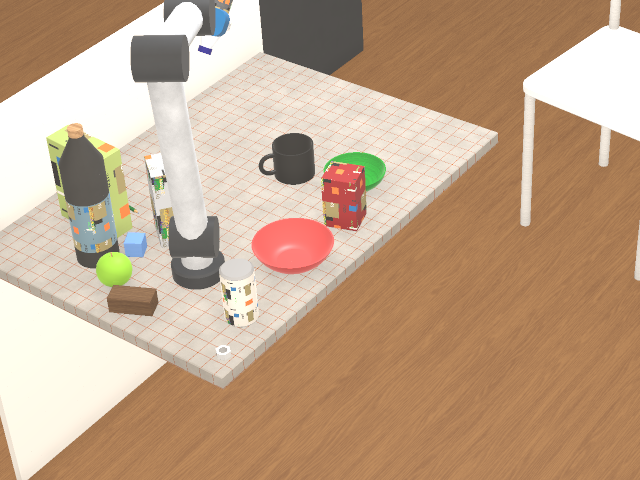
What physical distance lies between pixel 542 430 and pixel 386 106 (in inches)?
33.58

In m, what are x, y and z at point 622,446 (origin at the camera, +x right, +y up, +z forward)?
(0.707, -0.483, 3.411)

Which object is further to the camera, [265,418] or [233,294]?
[265,418]

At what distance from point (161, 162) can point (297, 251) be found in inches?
12.87

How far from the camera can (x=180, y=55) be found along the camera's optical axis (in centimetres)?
248.3

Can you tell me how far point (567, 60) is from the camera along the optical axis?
392.1 cm

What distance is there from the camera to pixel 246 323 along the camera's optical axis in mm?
2774

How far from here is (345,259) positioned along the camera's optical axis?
2.932 meters

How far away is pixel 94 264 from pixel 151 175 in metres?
0.221

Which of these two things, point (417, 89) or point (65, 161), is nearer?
point (65, 161)

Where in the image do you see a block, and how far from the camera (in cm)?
(135, 244), 295.4 cm

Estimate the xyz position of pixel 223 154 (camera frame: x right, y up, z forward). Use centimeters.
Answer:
(-21.5, 19.1, 325.8)

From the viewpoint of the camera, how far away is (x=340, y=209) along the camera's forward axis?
2.983 meters

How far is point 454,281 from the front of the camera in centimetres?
392.9

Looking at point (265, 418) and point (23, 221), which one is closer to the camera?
point (23, 221)

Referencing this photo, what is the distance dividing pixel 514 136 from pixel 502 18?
74.2 centimetres

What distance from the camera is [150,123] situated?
3.358 metres

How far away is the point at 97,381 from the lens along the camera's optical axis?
3523 millimetres
